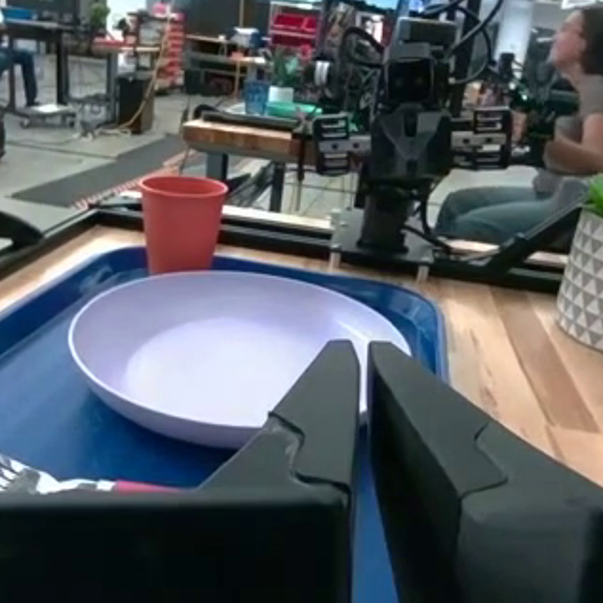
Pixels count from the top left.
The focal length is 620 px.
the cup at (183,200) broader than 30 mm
yes

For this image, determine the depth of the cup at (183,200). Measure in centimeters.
Its depth is about 51.4 cm.

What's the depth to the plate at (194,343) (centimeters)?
48.5 cm or so.

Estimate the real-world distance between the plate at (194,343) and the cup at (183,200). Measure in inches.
It's about 4.7 in.

